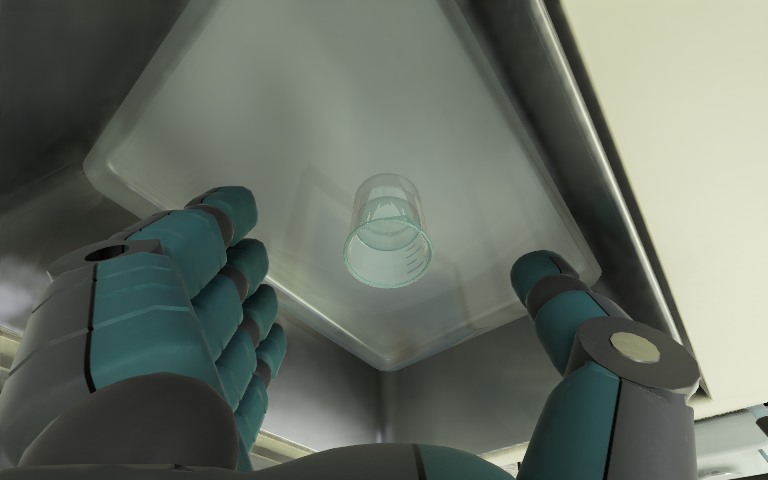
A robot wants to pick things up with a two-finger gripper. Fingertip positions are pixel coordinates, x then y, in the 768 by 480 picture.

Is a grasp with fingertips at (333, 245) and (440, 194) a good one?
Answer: Yes

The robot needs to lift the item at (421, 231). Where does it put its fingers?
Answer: [[331, 228], [443, 226]]

